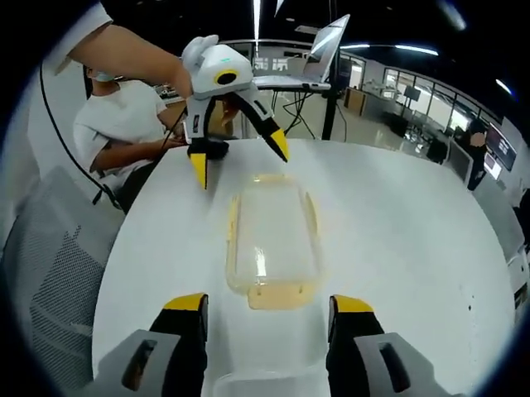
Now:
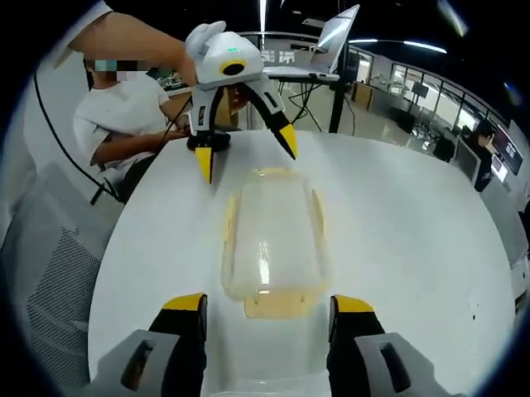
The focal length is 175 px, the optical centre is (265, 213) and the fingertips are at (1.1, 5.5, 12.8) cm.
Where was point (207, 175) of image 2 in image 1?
[202, 181]
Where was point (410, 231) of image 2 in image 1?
[402, 230]
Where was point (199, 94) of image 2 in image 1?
[193, 104]
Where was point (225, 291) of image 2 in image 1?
[229, 284]
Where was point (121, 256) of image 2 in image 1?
[125, 259]
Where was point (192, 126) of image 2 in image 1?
[187, 133]
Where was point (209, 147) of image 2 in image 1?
[204, 154]
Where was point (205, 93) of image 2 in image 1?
[200, 103]
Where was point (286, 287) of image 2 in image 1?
[285, 280]
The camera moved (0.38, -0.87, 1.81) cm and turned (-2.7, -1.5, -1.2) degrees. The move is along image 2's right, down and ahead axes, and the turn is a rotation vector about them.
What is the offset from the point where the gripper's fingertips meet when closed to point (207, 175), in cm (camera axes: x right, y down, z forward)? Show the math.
Match in image 1: (202, 181)
Lens distortion: small
Without the rotation = (202, 181) rotated by (2.7, 1.5, 1.2) degrees = (207, 171)
Parallax in y = 171 - 175 = -4 px, too small to triangulate
Estimated depth ≈ 21.4 cm
Right of the camera ≈ -7.5 cm
Down from the camera ≈ -4.8 cm
Offset = (right, down, depth) - fingertips = (-7.5, -4.8, 21.4) - (1.1, 5.5, 12.8) = (-8.6, -10.3, 8.6) cm
Is that point where the fingertips would close? no
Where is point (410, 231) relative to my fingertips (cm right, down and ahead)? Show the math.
Match in image 1: (402, 230)
Lens distortion: too large to triangulate
Estimated depth ≈ 20.0 cm
Right of the camera ≈ 22.3 cm
Down from the camera ≈ 2.9 cm
Offset = (right, down, depth) - fingertips = (22.3, 2.9, 20.0) - (1.1, 5.5, 12.8) = (21.2, -2.6, 7.2) cm
Is that point where the fingertips would close? no
